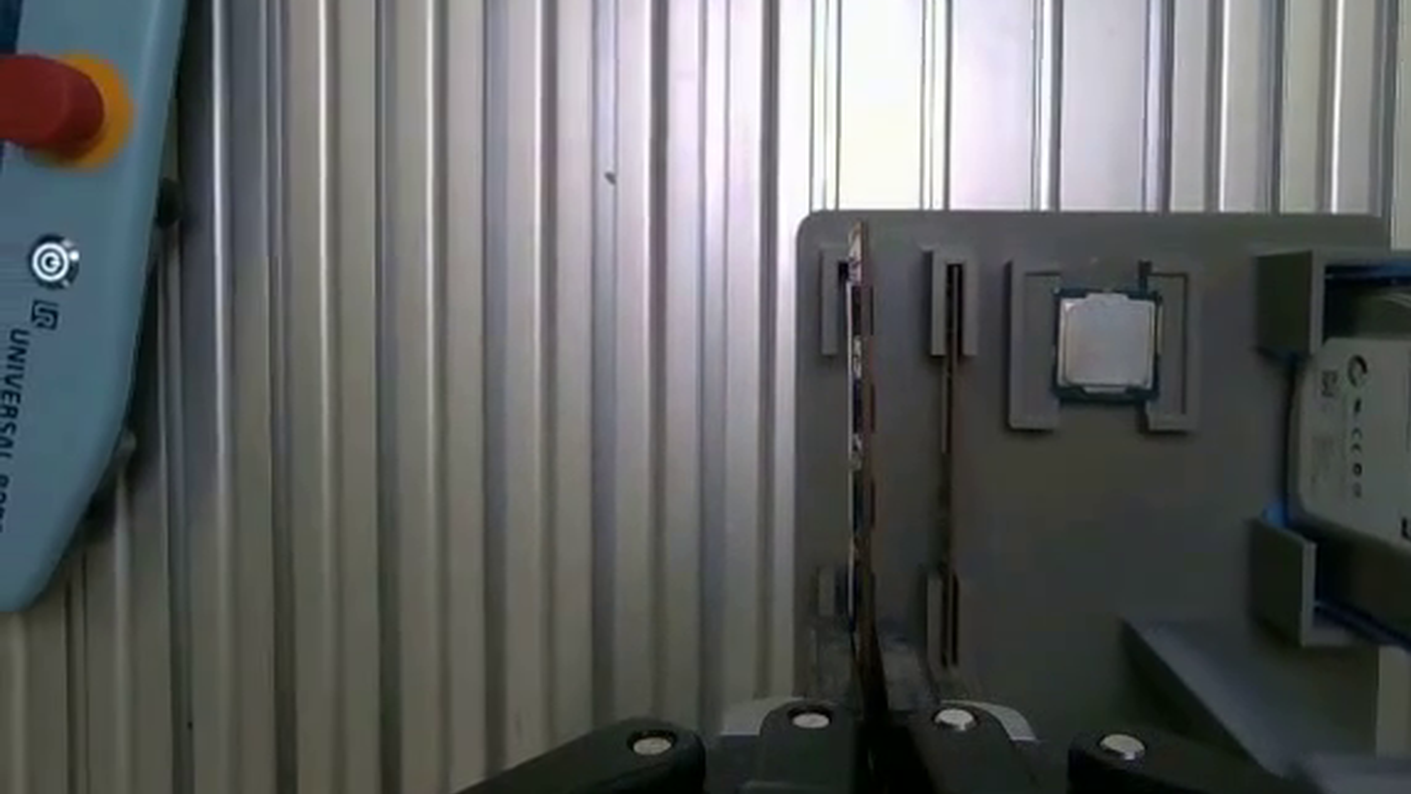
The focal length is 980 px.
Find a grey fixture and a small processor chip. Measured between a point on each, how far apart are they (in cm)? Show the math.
Grey fixture: pixel (1086, 533), depth ≈ 34.1 cm
Small processor chip: pixel (1103, 343), depth ≈ 32.6 cm
Difference in the image plane ≈ 6.7 cm
Depth difference = 34.1 − 32.6 = 1.5 cm
Total distance = √(difference in the image plane² + depth difference²) = √(6.7² + 1.5²) = 6.9 cm
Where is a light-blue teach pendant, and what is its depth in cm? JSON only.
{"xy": [62, 237], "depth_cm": 31.2}
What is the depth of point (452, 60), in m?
0.35
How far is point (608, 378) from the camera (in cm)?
35.0
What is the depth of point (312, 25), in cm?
34.7
